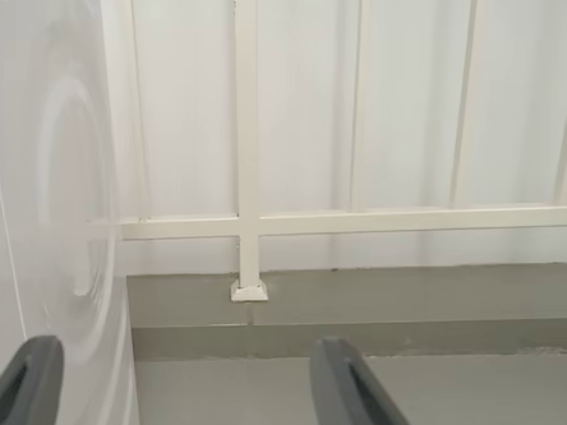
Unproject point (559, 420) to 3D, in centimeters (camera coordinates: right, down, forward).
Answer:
(43.6, 33.4, 104.4)

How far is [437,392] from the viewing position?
1.124m

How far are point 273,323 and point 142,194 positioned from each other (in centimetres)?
38.3

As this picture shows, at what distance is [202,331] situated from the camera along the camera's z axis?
1.193 m

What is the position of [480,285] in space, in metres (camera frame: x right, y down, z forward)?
(0.407, 0.159, 1.394)

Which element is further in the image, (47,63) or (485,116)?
(485,116)

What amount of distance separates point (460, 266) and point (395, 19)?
0.554 meters

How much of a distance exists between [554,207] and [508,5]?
397 mm

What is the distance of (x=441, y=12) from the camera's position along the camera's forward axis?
1309 mm

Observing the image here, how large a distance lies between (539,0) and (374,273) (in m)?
0.604

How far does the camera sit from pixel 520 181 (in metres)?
1.399

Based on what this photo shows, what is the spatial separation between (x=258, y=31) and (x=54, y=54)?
749 millimetres

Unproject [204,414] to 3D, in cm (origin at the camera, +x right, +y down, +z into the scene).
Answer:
(-12.9, 34.2, 102.5)

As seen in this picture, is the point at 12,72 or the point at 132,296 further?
the point at 132,296

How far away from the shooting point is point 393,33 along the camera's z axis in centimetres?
131.1

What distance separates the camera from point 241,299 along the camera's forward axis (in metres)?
1.292

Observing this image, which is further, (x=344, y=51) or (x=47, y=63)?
(x=344, y=51)

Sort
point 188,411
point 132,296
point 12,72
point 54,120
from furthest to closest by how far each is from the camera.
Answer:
point 132,296 → point 188,411 → point 54,120 → point 12,72

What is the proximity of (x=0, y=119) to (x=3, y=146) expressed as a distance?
0.58 inches

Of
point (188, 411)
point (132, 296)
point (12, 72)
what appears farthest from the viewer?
point (132, 296)

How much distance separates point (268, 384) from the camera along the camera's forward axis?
3.692 feet

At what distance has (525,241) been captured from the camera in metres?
1.471

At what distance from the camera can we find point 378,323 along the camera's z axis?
1.222 m
